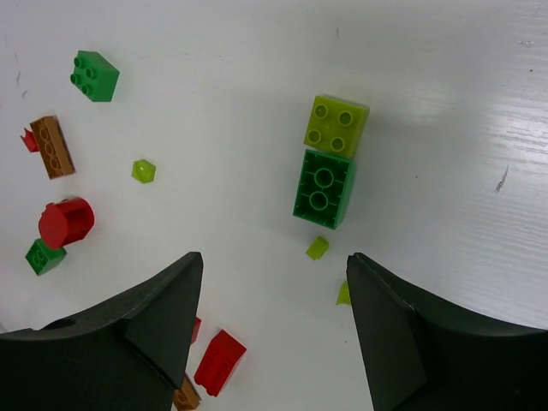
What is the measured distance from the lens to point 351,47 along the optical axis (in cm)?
20.8

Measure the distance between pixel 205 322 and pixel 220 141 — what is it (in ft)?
0.604

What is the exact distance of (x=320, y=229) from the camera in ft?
0.831

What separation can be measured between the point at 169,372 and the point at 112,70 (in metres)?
0.281

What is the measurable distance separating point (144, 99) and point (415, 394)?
300 millimetres

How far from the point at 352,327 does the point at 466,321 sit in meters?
0.204

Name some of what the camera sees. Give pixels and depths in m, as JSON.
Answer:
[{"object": "dark green brick", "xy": [324, 188], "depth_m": 0.224}, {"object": "tabletop", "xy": [214, 51], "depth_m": 0.251}]

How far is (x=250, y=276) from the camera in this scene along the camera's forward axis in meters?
0.297

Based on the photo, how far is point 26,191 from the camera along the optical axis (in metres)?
0.425

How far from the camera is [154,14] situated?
26.6 centimetres

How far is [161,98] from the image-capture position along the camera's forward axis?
28.7 cm

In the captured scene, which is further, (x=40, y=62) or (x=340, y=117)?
(x=40, y=62)

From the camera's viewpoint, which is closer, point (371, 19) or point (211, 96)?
point (371, 19)

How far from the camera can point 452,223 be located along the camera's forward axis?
21.0 centimetres

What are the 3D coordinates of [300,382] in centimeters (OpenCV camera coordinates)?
(1.9, 15.7, 30.5)

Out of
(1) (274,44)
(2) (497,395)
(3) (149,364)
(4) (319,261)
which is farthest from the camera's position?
(4) (319,261)

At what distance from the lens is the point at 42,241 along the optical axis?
0.409 metres

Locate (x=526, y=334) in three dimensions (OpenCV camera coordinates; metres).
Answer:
(0.032, 0.016, 0.043)
